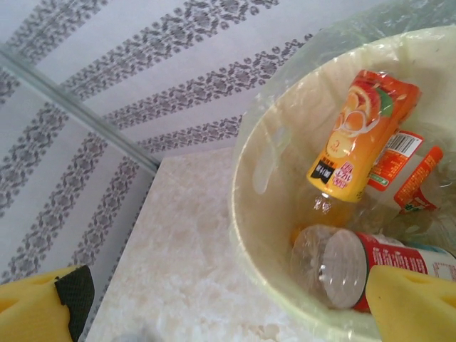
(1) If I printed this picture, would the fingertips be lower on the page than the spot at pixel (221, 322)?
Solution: no
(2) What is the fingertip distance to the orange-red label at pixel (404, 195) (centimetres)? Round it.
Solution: 29
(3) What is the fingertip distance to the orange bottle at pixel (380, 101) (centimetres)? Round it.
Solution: 24
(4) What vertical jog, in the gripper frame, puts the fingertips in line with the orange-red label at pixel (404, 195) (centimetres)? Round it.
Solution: 8 down
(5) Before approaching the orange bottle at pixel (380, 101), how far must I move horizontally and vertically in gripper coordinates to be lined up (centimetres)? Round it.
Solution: 14 right, 2 up
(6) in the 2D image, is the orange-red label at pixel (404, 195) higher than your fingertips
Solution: yes
